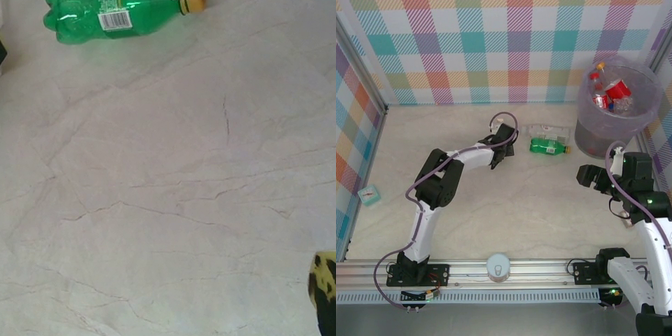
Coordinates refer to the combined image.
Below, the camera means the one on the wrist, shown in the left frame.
Which direction along the image's vertical axis must the gripper shift to point at the green bottle located at (x=119, y=5)?

up

Left or right of the claw is the green bottle located at (x=119, y=5)?

left

how far till the fingertips are even with the green bottle located at (x=119, y=5)
Measure in centimeters. Leave out the unit.

28.1

